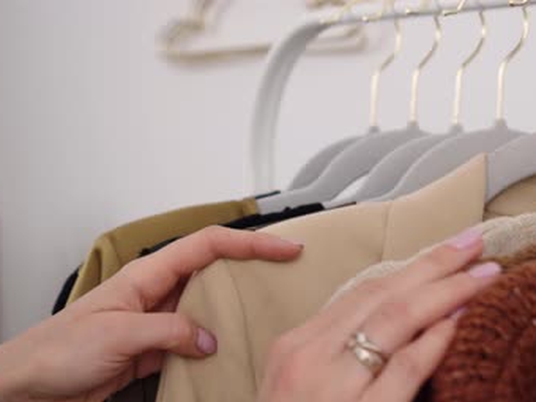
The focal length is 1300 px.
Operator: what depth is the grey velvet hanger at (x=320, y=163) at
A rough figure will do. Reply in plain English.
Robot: I'd say 1050 mm.
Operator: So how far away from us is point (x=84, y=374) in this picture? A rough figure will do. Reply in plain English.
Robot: It's 740 mm away.
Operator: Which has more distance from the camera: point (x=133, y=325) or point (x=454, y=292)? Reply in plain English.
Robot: I think point (x=133, y=325).
